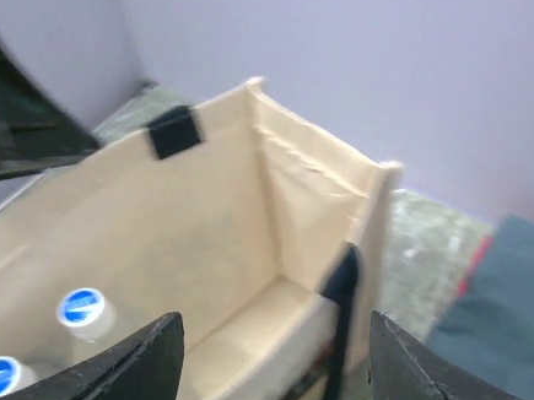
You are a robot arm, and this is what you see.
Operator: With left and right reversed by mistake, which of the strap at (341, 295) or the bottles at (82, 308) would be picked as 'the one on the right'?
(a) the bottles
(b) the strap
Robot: (a)
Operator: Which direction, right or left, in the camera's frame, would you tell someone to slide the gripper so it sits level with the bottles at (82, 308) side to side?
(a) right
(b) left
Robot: (b)
